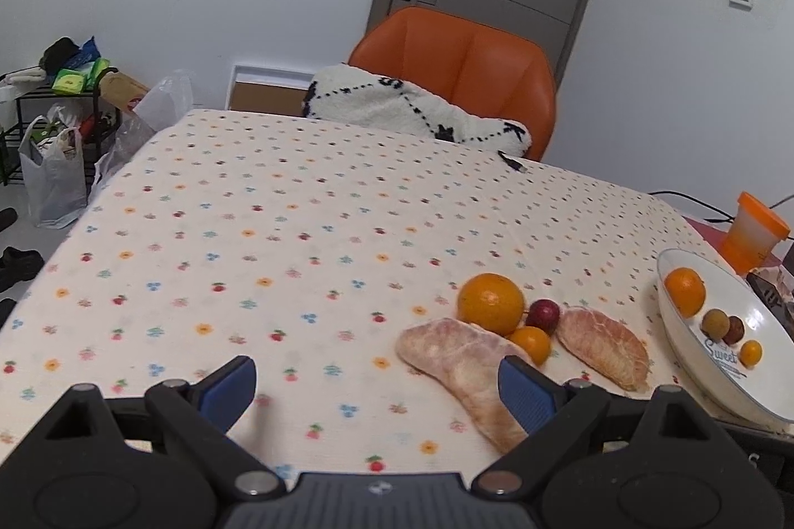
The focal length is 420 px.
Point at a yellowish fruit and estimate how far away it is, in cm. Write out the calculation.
Position in the image: (489, 299)
Opposite edges: (460, 290), (523, 313)
Size in pixels = √((523 - 460)² + (313 - 290)²) = 67 px
Real size ≈ 3.7 cm
Depth = focal length × real size / size in pixels = 420 × 3.7 / 67 = 23.2 cm
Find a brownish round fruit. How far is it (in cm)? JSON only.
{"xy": [716, 324], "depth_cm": 26.6}
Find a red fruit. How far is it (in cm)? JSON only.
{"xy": [543, 317], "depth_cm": 23.1}
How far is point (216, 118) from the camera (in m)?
0.410
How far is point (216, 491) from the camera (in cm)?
6.0
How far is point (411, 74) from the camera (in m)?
0.880
